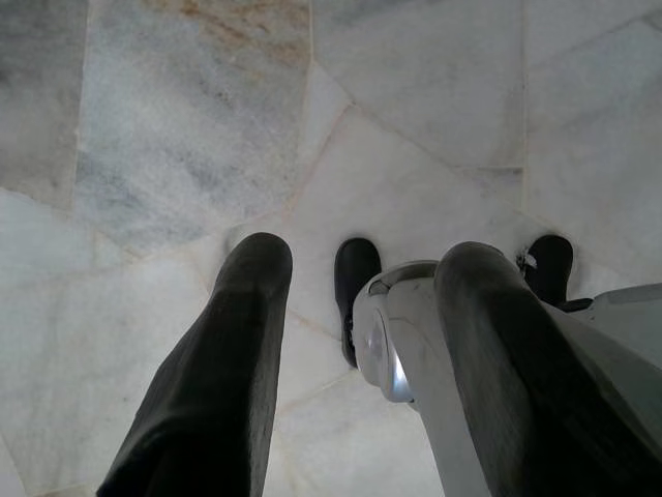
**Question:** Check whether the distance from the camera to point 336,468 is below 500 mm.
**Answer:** No.

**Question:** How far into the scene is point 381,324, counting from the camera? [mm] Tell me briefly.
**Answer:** Somewhere near 300 mm.

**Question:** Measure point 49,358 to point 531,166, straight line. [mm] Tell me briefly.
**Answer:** Close to 805 mm.

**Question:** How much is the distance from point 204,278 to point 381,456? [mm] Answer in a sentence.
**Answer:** My estimate is 401 mm.

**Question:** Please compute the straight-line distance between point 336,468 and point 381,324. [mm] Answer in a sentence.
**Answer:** It comes to 484 mm.

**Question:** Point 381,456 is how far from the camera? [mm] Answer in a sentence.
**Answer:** That's 678 mm.

